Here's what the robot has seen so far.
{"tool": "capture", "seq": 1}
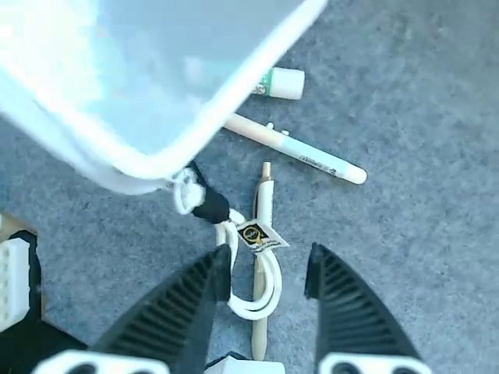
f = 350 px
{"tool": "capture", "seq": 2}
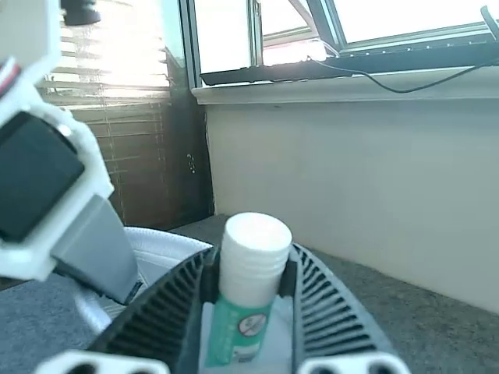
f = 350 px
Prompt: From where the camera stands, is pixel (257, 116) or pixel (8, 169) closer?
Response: Pixel (8, 169)

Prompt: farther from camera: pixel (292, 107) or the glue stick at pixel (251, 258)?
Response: Pixel (292, 107)

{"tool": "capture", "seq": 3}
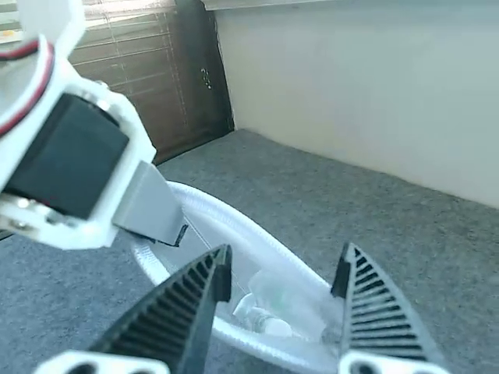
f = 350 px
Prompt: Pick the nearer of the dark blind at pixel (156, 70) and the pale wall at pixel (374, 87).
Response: The pale wall

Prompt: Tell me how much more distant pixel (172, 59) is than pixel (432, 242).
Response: 22.9 centimeters

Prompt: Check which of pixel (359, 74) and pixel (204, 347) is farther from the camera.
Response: Pixel (359, 74)

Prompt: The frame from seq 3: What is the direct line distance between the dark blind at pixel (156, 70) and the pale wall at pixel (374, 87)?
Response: 37.2 centimeters

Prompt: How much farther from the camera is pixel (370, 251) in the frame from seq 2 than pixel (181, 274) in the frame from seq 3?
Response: 40.8 centimeters

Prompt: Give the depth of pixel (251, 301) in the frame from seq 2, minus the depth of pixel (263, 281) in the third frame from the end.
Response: -13.5 centimeters

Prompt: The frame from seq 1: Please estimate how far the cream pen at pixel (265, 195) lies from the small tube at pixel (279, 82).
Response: 7.8 centimeters

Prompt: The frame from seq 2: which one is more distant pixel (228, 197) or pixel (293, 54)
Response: Pixel (293, 54)

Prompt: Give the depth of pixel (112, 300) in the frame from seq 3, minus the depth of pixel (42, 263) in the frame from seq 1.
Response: 13.4 centimeters

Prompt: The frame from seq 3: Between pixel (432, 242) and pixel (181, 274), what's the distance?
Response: 37.0 centimeters

